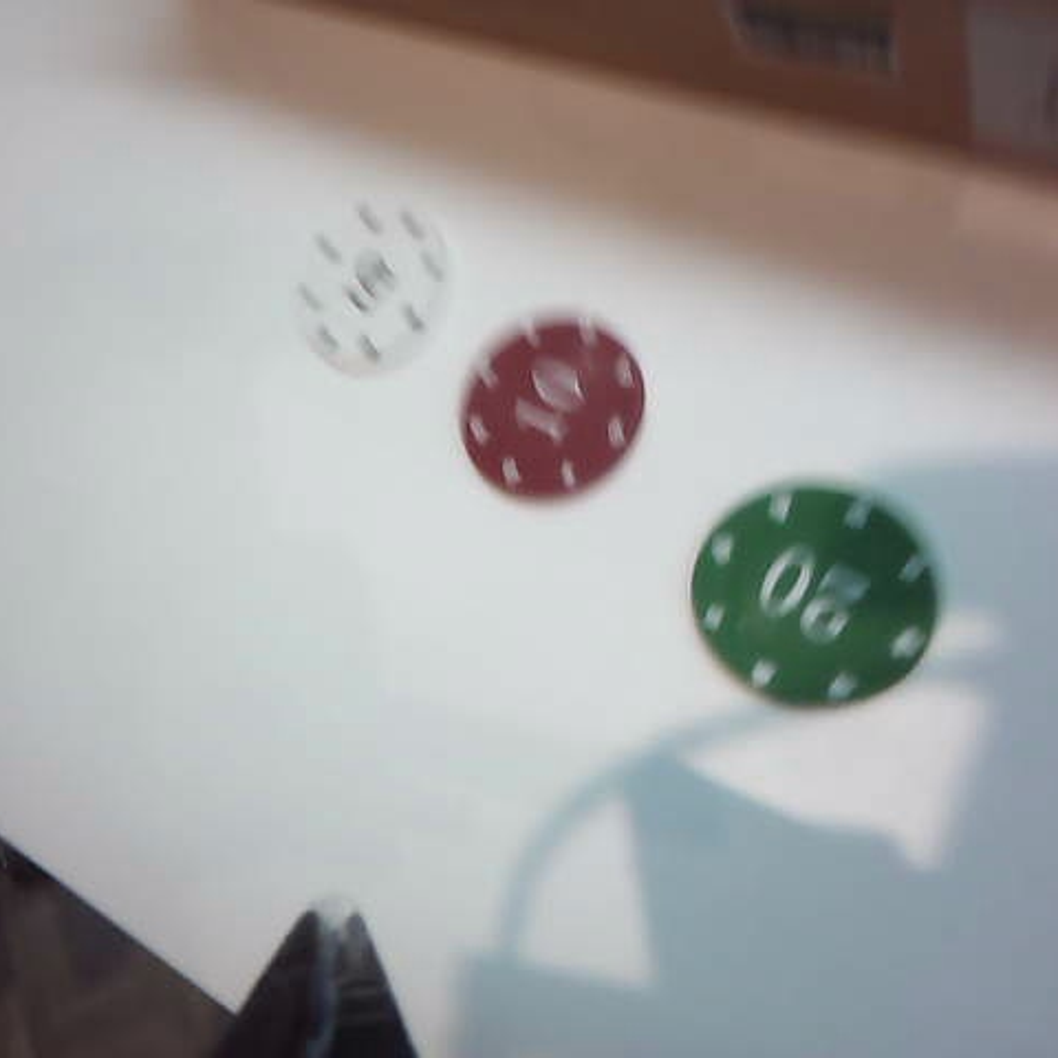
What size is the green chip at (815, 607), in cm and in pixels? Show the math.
True size ≈ 3.8 cm
Endpoints: (815, 486), (815, 704)
Apparent size = 704 − 486 = 218 px
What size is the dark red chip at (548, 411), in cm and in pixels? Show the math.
True size ≈ 3.8 cm
Endpoints: (475, 461), (631, 357)
Apparent size = √((631 − 475)² + (461 − 357)²) = 187 px
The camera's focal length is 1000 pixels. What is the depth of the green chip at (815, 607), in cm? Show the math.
Depth = focal length × true size ÷ apparent size = 1000 × 3.8 ÷ 218 = 17.4 cm
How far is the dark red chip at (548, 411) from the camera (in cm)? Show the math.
Depth = focal length × true size ÷ apparent size = 1000 × 3.8 ÷ 187 = 20.3 cm
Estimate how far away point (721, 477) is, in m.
0.185
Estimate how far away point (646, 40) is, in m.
0.200
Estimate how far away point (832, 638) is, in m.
0.170
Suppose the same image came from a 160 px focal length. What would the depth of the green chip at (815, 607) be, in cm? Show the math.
Depth = focal length × true size ÷ apparent size = 160 × 3.8 ÷ 218 = 2.8 cm
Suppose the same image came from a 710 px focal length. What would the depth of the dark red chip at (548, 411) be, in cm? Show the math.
Depth = focal length × true size ÷ apparent size = 710 × 3.8 ÷ 187 = 14.4 cm
